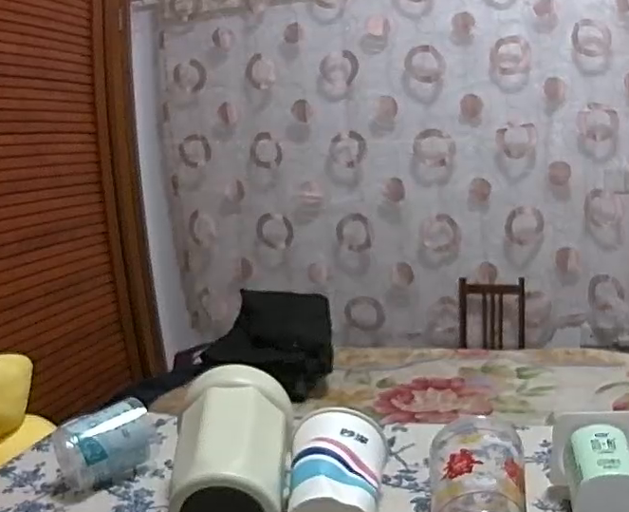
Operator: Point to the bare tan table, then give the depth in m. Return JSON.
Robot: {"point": null, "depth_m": null}
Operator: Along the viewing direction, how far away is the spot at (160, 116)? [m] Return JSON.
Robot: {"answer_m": 2.39}
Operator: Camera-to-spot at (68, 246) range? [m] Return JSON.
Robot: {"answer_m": 1.26}
